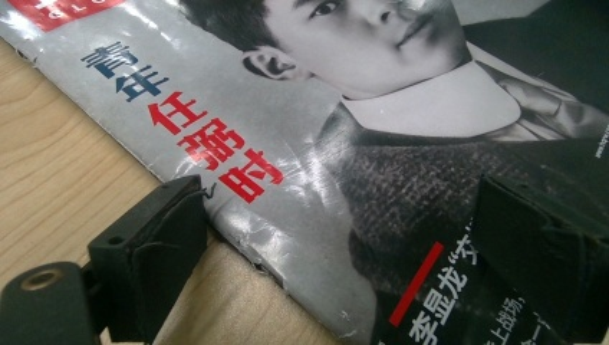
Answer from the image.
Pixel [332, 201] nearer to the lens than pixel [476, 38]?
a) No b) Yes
b
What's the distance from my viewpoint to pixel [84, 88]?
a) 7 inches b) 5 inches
b
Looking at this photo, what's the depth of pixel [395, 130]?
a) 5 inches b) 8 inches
a
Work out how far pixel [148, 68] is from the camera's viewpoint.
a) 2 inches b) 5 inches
b
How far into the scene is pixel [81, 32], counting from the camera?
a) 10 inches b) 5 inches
b
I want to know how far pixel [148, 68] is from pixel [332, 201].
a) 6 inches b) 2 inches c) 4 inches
c
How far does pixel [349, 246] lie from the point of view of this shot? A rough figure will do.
4 inches
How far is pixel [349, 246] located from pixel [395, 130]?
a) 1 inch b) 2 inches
b
